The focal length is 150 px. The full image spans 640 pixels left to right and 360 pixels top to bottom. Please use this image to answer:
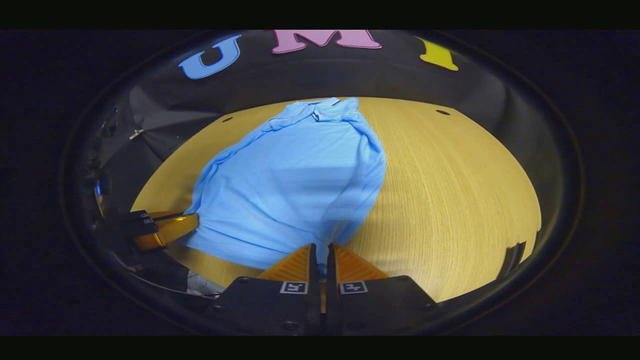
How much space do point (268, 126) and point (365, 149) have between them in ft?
0.896

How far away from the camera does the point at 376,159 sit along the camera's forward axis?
224mm

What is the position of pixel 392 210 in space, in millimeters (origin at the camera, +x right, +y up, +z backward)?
(89, -25, -171)

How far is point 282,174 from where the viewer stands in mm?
237

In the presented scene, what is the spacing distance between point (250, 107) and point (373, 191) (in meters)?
0.787

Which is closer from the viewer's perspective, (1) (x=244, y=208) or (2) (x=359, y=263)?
(2) (x=359, y=263)

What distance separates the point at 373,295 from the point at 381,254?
0.096 m

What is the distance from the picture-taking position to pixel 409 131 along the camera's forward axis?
28.5cm

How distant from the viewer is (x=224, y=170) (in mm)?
271

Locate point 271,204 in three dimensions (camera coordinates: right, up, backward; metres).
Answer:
(-0.066, -0.019, -0.200)

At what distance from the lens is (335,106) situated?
0.406m

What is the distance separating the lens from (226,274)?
138 mm

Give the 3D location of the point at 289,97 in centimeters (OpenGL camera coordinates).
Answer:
(-14.3, 50.1, -55.9)

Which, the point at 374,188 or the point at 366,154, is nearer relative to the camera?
the point at 374,188

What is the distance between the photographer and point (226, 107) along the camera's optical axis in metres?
0.555

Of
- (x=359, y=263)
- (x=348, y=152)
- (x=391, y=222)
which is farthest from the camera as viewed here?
(x=348, y=152)

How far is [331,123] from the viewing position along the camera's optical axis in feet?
1.096

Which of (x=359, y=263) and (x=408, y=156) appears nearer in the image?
(x=359, y=263)

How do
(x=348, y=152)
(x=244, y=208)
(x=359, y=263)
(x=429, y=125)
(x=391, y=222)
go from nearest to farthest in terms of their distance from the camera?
(x=359, y=263) → (x=391, y=222) → (x=244, y=208) → (x=348, y=152) → (x=429, y=125)

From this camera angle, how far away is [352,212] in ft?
0.574

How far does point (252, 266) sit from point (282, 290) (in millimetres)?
114

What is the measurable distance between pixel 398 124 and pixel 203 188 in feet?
1.585

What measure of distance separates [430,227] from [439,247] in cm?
3.6
